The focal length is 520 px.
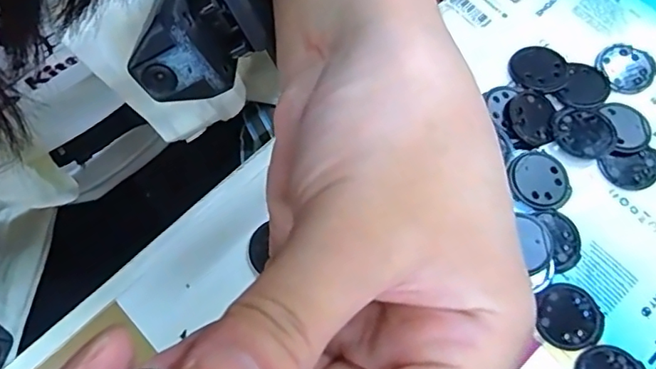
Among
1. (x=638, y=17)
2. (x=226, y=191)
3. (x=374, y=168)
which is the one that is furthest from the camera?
(x=638, y=17)

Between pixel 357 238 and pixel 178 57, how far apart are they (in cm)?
9.8

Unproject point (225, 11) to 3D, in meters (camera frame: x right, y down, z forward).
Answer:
(-0.034, -0.056, 0.165)

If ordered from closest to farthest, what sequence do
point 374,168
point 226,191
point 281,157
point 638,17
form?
point 374,168 < point 281,157 < point 226,191 < point 638,17

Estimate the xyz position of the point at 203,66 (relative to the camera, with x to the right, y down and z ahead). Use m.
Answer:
(-0.041, -0.038, 0.163)

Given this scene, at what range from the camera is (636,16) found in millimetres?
319

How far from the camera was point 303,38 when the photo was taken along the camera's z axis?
142 mm

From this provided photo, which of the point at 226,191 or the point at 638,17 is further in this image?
the point at 638,17

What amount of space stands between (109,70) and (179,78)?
5.2 cm

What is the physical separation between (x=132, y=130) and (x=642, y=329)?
0.276 meters

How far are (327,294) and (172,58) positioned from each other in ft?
0.341

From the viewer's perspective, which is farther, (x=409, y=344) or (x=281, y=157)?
(x=281, y=157)

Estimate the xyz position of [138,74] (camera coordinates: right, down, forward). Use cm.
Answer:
(-6.3, -3.6, 16.5)

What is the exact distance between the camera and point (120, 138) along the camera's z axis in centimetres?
28.6

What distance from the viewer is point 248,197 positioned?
0.260 m

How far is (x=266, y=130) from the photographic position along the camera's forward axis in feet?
1.112

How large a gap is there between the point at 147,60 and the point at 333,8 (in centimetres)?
6.5

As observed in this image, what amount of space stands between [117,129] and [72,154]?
2.8cm

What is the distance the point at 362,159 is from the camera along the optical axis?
99 mm

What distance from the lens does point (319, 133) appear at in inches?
4.15

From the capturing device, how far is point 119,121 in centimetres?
28.4

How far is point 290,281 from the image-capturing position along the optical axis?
0.298ft
